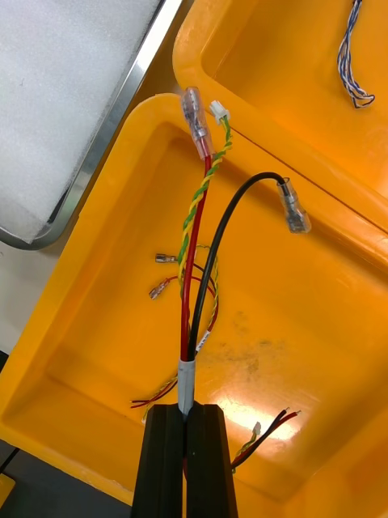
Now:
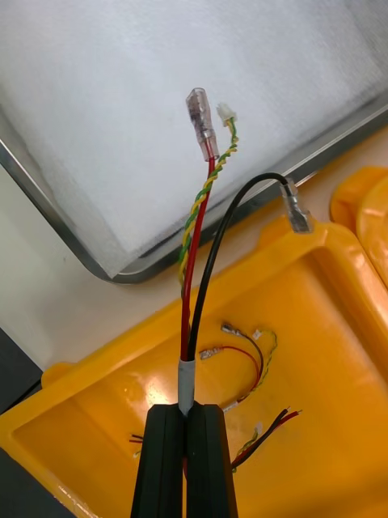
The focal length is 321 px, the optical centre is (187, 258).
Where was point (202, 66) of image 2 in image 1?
[23, 24]
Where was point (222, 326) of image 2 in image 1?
[156, 258]
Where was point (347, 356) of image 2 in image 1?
[291, 242]
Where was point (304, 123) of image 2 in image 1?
[131, 32]
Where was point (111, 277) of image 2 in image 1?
[30, 243]
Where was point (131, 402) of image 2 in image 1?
[116, 368]
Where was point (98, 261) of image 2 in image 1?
[11, 235]
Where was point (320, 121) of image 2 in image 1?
[143, 22]
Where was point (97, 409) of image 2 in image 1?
[91, 386]
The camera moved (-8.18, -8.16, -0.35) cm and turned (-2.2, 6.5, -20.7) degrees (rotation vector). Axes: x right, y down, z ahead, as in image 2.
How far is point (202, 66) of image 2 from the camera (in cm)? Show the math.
Same point in image 1: (23, 24)
Lens distortion: small
Corrected for the turn = (23, 24) rotated by (2.2, -6.5, 20.7) degrees = (75, -62)
Parallax in y = -62 - 66 = -128 px
Pixels from centre = -62 - 258 = -320 px
Depth = (focal length × move down - pixels from centre × move ahead) / parallax = (321 × (-8.16) - (-320) × (-0.35)) / (-128) = (-2619.36 - 112) / (-128) = -2731.36 / (-128) = 21.3 cm
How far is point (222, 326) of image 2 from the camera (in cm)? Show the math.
Same point in image 1: (156, 258)
Lens distortion: small
Corrected for the turn = (156, 258) rotated by (2.2, -6.5, 20.7) degrees = (124, 228)
Parallax in x = 124 - 222 = -98 px
Pixels from centre = 124 - 187 = -63 px
Depth = (focal length × move right - pixels from centre × move ahead) / parallax = (321 × (-8.18) - (-63) × (-0.35)) / (-98) = (-2625.78 - 22.05) / (-98) = -2647.83 / (-98) = 27.0 cm
